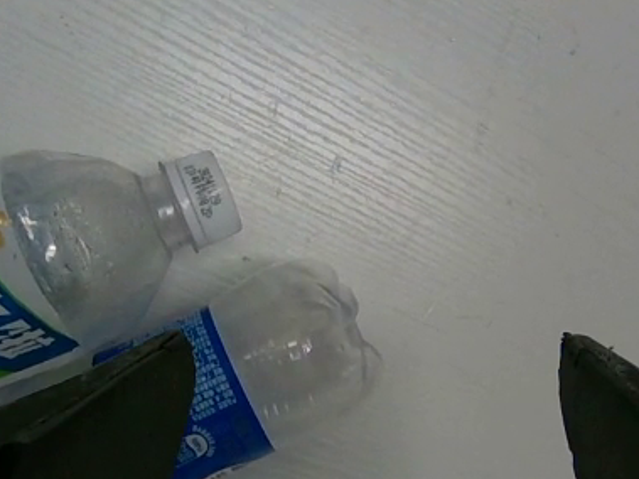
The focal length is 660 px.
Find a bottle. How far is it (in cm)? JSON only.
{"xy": [26, 260], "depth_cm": 18.1}
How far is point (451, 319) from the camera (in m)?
0.293
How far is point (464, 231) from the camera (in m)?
0.289
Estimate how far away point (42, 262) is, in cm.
18.3
